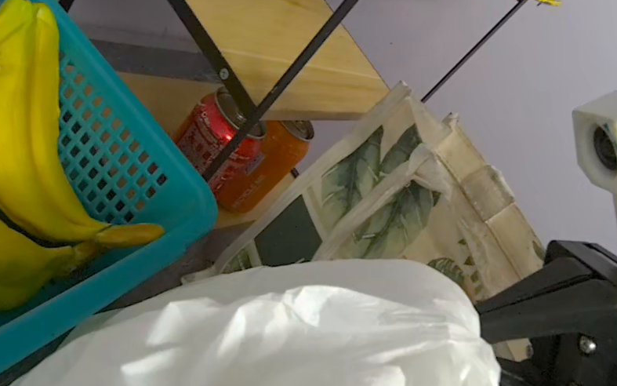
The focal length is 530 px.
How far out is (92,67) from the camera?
409 millimetres

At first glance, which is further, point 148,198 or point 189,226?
point 148,198

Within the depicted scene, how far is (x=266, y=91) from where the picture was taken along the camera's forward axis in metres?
0.406

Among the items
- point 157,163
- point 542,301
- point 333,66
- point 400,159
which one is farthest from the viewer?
point 333,66

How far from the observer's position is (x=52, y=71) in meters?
0.401

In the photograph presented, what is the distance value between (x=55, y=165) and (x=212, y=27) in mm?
153

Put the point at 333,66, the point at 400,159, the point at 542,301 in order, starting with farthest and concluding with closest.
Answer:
the point at 333,66 > the point at 400,159 > the point at 542,301

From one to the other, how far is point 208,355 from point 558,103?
636 mm

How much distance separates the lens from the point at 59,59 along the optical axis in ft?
1.338

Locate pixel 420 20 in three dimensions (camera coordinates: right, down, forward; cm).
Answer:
(14.9, -21.0, 70.3)

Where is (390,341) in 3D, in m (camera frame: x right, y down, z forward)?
(0.017, 0.029, 0.108)

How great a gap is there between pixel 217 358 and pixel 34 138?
332 mm

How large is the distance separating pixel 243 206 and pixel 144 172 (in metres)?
0.161

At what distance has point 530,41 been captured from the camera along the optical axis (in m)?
0.652

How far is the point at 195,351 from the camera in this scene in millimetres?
116

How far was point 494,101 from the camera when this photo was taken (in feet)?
2.229

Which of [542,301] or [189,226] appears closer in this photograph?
[542,301]

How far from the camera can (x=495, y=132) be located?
0.683 meters

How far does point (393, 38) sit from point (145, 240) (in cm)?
47.6

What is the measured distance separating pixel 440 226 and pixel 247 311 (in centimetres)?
24.2

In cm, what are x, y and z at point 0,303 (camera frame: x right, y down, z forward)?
(-19.4, 6.6, 33.8)

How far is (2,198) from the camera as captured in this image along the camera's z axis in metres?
0.364
